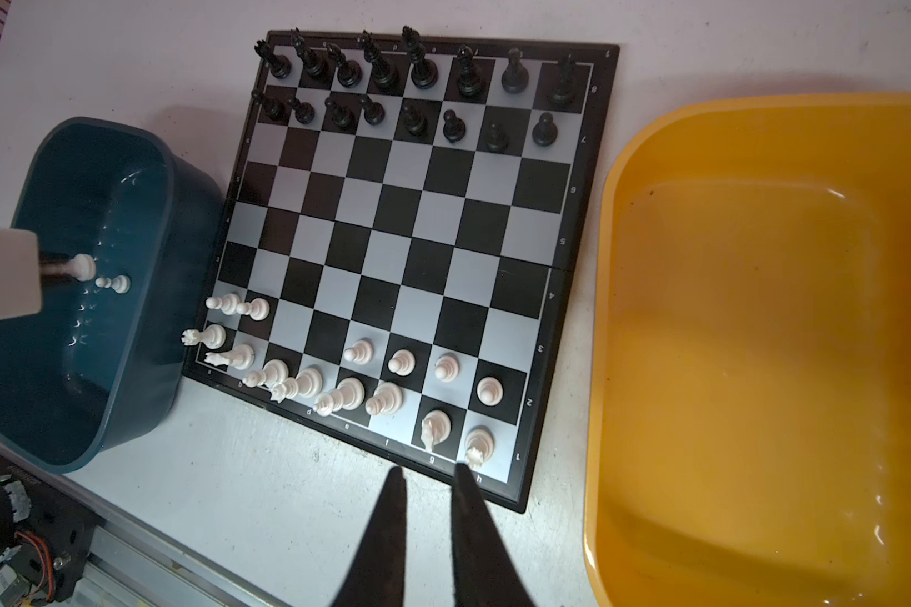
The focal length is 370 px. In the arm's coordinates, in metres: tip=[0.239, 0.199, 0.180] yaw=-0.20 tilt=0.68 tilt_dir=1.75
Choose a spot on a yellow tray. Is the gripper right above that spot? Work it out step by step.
Yellow tray: pixel (782, 427)
Where the gripper would land: (486, 396)
Gap right in the image ≈ 0.161 m
Gap up in the image ≈ -0.013 m
Image right, in the arm's axes = (cos(yaw), sin(yaw)) = (cos(-0.20), sin(-0.20)) = (0.980, -0.199)
Image up, in the arm's axes = (-sin(yaw), cos(yaw)) = (0.199, 0.980)
Move = gap right · image right + gap up · image up = 0.161 · (0.980, -0.199) + (-0.013) · (0.199, 0.980) = (0.155, -0.045) m
New position = tip + move = (0.239, 0.199) + (0.155, -0.045) = (0.394, 0.154) m
Distance to move = √(0.155² + (-0.045)²) = 0.161 m
Lined up (within 0.02 m)? 0.161 ≥ 0.02, so no
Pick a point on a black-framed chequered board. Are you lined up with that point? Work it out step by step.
Black-framed chequered board: pixel (401, 240)
Where the gripper would land: (486, 396)
Gap right in the image ≈ -0.058 m
Gap up in the image ≈ 0.098 m
Image right, in the arm's axes = (cos(yaw), sin(yaw)) = (cos(-0.20), sin(-0.20)) = (0.980, -0.199)
Image up, in the arm's axes = (-sin(yaw), cos(yaw)) = (0.199, 0.980)
Move = gap right · image right + gap up · image up = -0.058 · (0.980, -0.199) + 0.098 · (0.199, 0.980) = (-0.037, 0.108) m
New position = tip + move = (0.239, 0.199) + (-0.037, 0.108) = (0.202, 0.307) m
Distance to move = √((-0.037)² + 0.108²) = 0.114 m
Lined up (within 0.02 m)? 0.114 ≥ 0.02, so no
